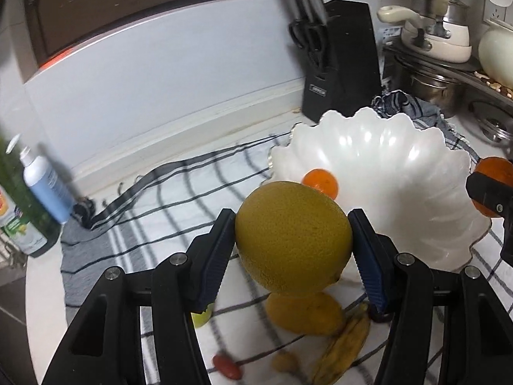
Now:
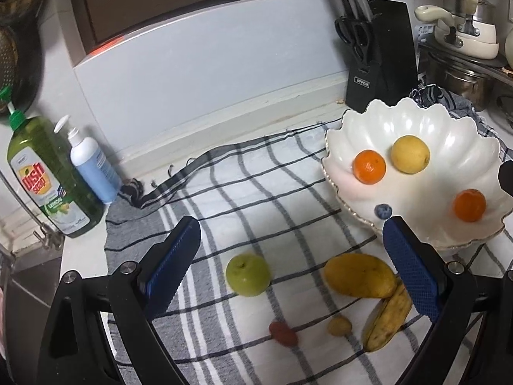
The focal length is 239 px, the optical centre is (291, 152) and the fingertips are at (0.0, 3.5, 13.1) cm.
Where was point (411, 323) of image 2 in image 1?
[364, 359]
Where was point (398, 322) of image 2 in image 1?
[347, 361]
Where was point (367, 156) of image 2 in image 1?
[316, 177]
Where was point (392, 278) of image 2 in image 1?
[340, 315]
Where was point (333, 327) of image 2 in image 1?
[278, 363]
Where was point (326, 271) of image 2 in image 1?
[269, 305]
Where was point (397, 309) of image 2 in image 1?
[346, 348]
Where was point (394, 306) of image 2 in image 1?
[343, 345]
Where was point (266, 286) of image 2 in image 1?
[209, 317]
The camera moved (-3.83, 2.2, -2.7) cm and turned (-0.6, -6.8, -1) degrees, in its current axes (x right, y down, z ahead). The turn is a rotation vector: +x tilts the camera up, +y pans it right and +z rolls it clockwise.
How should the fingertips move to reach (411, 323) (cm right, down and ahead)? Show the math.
In image 1: (364, 359)
Lens distortion: too large to triangulate
Estimated depth ≈ 17.8 cm
Right of the camera ≈ 12.6 cm
Down from the camera ≈ 17.9 cm
From the fingertips = (right, down, depth) − fingertips = (12.6, 17.9, 17.8) − (0.0, 3.5, 13.1) = (12.6, 14.4, 4.7) cm
Between the fingers? no
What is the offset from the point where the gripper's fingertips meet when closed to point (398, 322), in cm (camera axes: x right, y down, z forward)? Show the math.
In image 1: (347, 361)
Lens distortion: too large to triangulate
Estimated depth ≈ 16.7 cm
Right of the camera ≈ 10.1 cm
Down from the camera ≈ 16.1 cm
From the fingertips = (right, down, depth) − fingertips = (10.1, 16.1, 16.7) − (0.0, 3.5, 13.1) = (10.1, 12.6, 3.6) cm
Between the fingers? no
